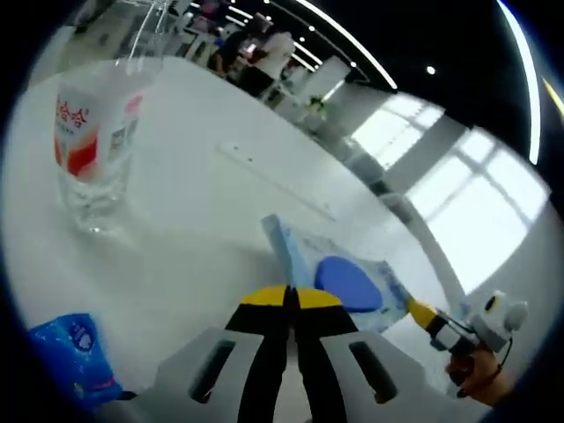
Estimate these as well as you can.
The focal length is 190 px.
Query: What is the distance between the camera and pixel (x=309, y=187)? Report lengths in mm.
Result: 418
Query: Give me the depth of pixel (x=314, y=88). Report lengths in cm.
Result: 445.0
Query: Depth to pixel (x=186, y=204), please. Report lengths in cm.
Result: 16.7
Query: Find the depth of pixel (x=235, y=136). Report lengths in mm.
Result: 343
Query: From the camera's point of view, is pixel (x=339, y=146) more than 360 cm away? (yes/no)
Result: No.
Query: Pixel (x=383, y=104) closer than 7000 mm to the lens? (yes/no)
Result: Yes.
